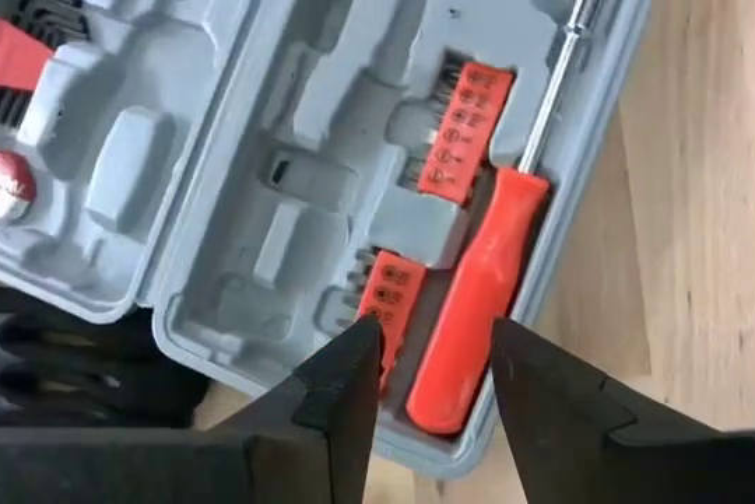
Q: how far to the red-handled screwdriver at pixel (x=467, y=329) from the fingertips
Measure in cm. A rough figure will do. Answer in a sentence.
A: From the end effector fingertips to the red-handled screwdriver at pixel (x=467, y=329) it is 4 centimeters.
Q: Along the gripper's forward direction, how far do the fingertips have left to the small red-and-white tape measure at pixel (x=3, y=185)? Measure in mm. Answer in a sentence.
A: In the pointing direction, the distance still to close between the jaws and the small red-and-white tape measure at pixel (x=3, y=185) is 86 millimeters.
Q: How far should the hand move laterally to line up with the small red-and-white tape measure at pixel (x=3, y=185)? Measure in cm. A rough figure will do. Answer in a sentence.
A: The sideways correction needed to align the end effector with the small red-and-white tape measure at pixel (x=3, y=185) is 17 centimeters left.
